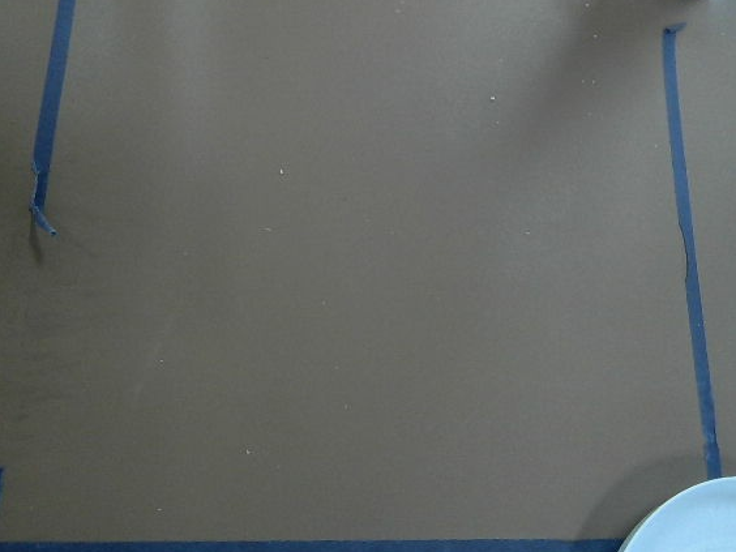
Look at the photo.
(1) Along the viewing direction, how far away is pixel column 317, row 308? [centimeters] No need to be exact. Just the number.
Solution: 35
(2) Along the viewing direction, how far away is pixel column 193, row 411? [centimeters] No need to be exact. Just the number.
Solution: 33
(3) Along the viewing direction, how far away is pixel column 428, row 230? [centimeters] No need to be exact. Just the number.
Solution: 37
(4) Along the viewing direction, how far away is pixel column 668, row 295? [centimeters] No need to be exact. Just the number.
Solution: 38
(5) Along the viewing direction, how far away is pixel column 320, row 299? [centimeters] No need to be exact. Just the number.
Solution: 35
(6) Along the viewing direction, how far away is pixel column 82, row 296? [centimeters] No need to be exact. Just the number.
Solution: 33
